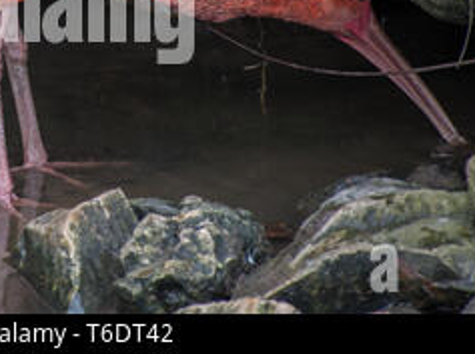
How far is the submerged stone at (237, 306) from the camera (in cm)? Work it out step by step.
Edges: (177, 310), (299, 310)
Actual span ≈ 28.9 cm
Apparent span = 299 - 177 = 122 px
Focal length ≈ 1220 px
Distance from the camera = focal length * actual span / apparent span = 1220 * 28.9 / 122 = 289.0 cm
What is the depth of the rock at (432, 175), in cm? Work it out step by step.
Edges: (406, 176), (465, 183)
Actual span ≈ 19.7 cm
Apparent span = sqrt((465 - 406)^2 + (183 - 176)^2) = 59 px
Distance from the camera = focal length * actual span / apparent span = 1220 * 19.7 / 59 = 407.4 cm
